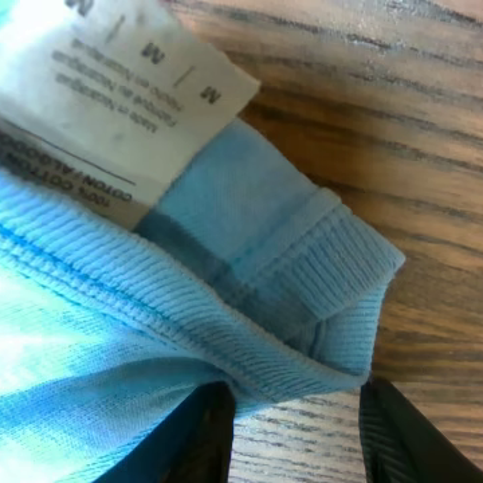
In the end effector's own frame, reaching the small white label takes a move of 35 millimeters to the left, 57 millimeters up and 9 millimeters forward.
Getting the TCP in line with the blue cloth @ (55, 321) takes 51 millimeters to the left and 17 millimeters up.
